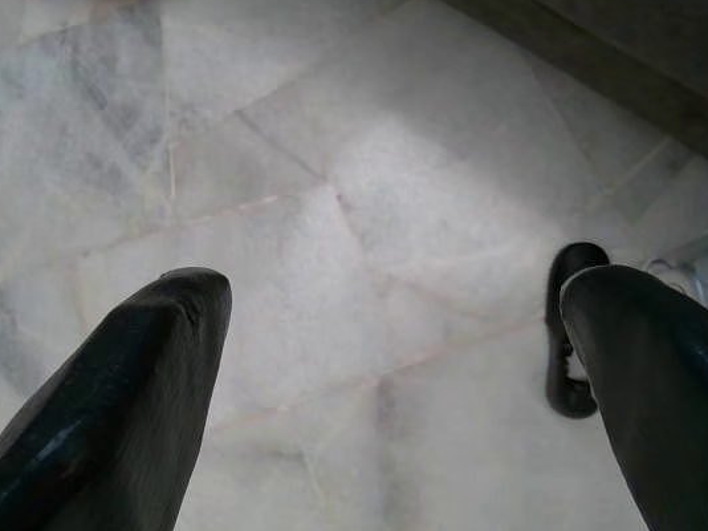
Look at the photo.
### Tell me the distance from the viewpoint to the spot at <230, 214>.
66.7 cm

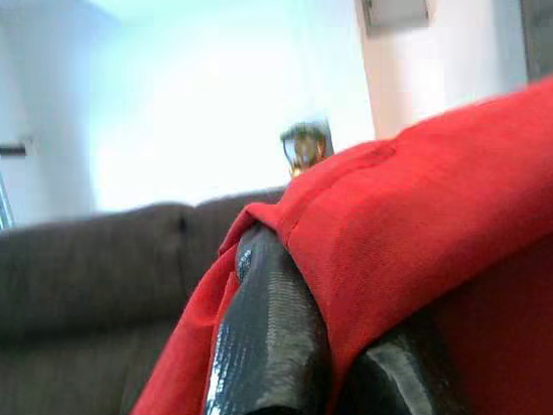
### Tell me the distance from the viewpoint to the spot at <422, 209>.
6.1 cm

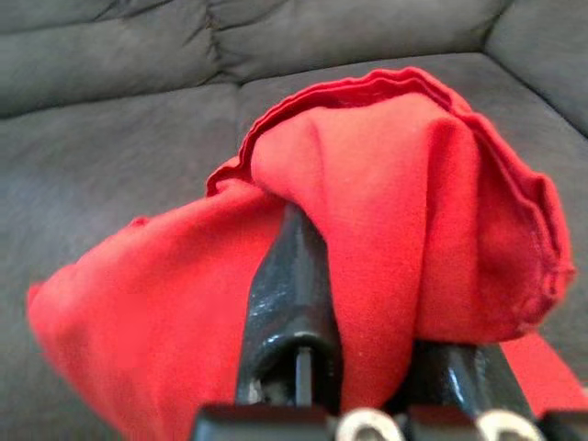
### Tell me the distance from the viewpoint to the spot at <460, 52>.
67.1 cm

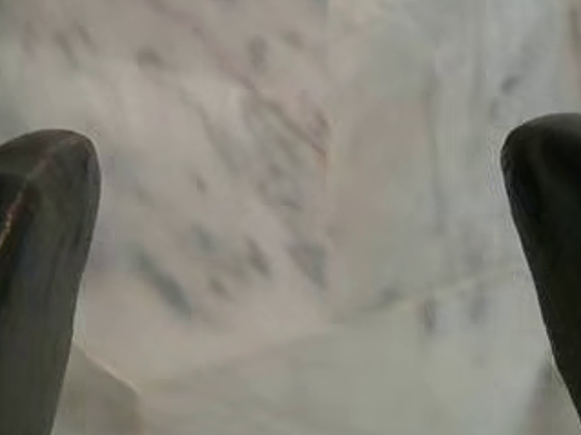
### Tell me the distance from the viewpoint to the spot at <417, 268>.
78.8 cm

